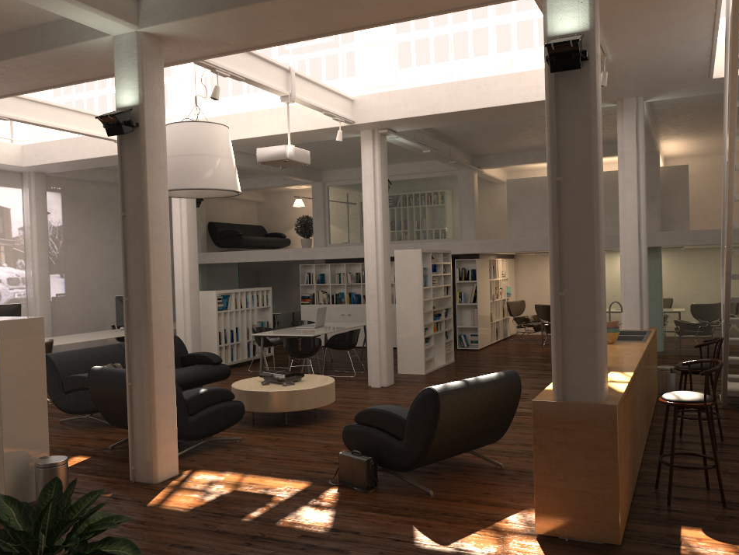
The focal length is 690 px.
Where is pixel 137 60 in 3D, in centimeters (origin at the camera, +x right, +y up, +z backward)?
(-254, 238, -760)

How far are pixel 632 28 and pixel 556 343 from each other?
433 centimetres

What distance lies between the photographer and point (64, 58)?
27.8 ft

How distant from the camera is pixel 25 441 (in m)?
7.15

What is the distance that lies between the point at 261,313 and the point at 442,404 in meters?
12.1

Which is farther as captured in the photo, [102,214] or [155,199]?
[102,214]

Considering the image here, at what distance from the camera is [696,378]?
520 inches

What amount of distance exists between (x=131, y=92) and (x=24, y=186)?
11521 mm

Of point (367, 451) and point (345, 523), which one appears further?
point (367, 451)

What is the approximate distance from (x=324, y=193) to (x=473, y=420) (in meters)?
14.8

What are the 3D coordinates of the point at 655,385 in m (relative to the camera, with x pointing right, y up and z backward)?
(4.59, -1.73, -10.99)

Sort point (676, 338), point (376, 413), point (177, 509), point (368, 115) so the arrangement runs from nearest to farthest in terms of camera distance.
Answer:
1. point (177, 509)
2. point (376, 413)
3. point (368, 115)
4. point (676, 338)

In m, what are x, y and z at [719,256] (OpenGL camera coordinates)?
(8.22, 0.50, -16.09)

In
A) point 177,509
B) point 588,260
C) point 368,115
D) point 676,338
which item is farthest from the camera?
point 676,338

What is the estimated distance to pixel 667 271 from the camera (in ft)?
54.4

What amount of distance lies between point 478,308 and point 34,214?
1171cm

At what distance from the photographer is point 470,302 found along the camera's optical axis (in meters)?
18.8

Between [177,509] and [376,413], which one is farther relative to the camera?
[376,413]

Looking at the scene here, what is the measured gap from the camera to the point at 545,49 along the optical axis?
5.75 m

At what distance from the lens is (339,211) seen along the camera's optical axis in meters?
21.1

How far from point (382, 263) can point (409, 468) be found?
22.1 feet

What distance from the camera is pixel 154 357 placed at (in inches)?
302

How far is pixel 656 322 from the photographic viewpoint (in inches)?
658
